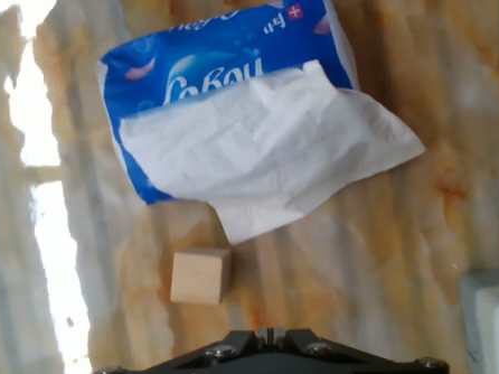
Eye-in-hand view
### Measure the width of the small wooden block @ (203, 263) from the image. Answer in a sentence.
From the image, the width of the small wooden block @ (203, 263) is estimated at 0.036 m.

